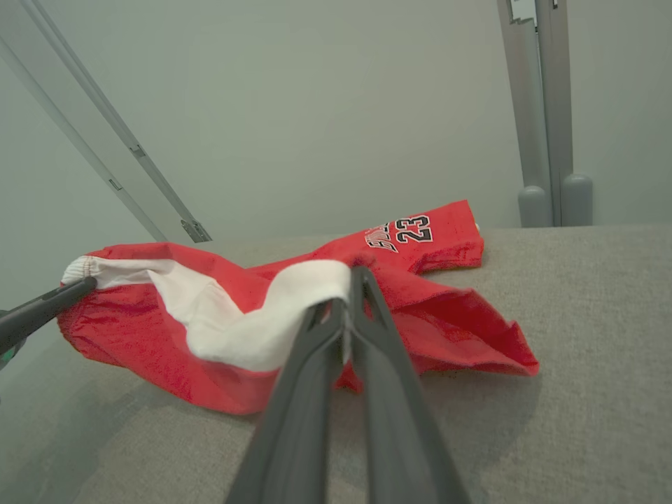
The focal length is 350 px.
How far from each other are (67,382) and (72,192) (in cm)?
68.7

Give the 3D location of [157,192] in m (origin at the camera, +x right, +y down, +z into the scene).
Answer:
(-0.535, -0.178, 1.032)

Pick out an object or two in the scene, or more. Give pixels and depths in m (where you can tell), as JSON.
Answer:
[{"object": "grey post", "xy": [539, 139], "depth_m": 0.465}, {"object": "garment", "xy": [418, 307]}]

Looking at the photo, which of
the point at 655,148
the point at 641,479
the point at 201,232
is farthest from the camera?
the point at 201,232

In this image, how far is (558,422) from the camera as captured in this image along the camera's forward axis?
15.3 centimetres

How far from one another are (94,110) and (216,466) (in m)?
0.992

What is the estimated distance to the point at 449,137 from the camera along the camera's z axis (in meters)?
0.521

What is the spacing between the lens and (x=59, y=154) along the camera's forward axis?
0.839 metres

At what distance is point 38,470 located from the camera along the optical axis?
0.277 metres

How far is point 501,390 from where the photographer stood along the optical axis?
0.572 ft

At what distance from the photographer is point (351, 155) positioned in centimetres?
62.9

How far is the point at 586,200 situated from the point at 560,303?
37.1 cm

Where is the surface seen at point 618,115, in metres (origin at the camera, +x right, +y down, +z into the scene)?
(0.341, -0.165, 0.407)

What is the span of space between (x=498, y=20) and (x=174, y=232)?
992 millimetres

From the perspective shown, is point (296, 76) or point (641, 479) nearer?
point (641, 479)

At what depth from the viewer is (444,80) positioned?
0.474 metres

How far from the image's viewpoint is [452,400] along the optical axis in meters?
0.180

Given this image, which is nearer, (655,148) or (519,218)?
(655,148)
